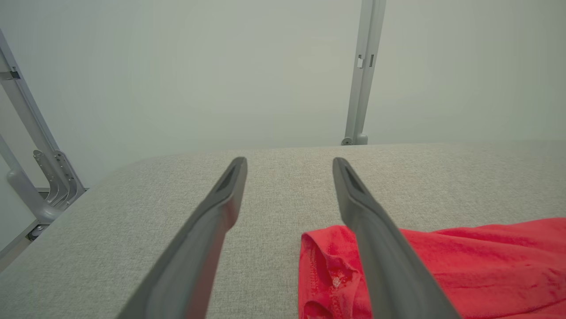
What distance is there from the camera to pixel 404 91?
683mm

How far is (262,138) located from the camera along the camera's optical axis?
71.9 cm

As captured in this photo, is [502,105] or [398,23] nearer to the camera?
[398,23]

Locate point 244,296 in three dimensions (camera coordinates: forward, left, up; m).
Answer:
(0.180, 0.034, -0.123)

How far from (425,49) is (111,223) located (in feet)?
2.705

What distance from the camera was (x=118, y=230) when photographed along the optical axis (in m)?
0.248

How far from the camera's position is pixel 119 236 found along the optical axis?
0.240 metres

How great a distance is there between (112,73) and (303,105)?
555 mm

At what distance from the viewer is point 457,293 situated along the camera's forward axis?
0.524 ft

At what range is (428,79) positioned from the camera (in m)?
0.667

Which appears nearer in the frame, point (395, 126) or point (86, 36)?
point (86, 36)

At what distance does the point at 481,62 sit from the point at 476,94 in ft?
0.344

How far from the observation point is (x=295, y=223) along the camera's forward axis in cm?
24.4

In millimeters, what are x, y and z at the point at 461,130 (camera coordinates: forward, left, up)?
(762, -639, 75)

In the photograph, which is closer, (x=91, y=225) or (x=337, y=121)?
(x=91, y=225)

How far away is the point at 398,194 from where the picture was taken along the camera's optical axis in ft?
0.929

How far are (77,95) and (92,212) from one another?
541 millimetres
